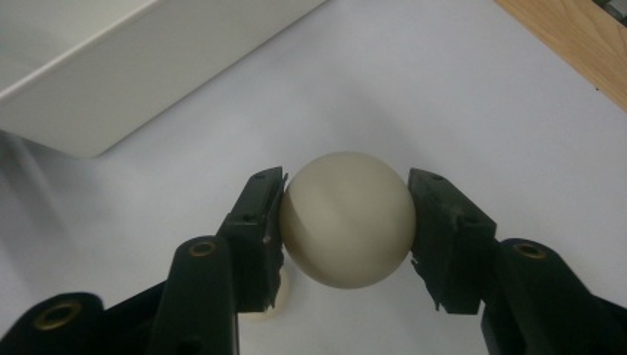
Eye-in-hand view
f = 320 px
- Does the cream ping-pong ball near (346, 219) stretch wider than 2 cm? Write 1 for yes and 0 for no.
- 1
